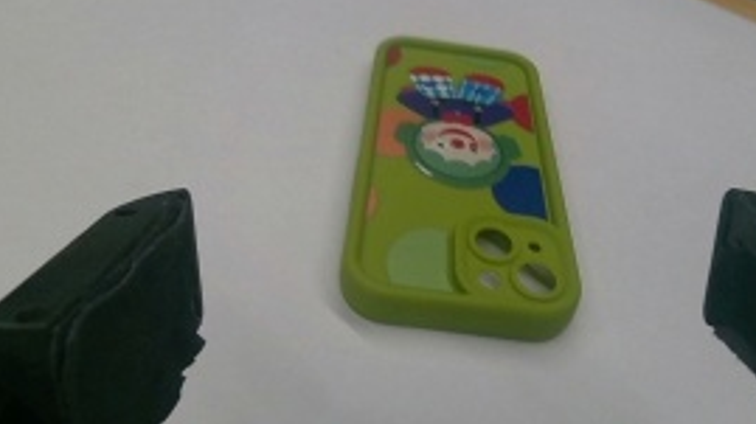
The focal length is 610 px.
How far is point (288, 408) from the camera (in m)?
0.16
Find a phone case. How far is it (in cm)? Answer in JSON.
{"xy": [459, 265], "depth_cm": 19.0}
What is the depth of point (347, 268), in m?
0.18
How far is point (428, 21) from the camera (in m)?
0.33
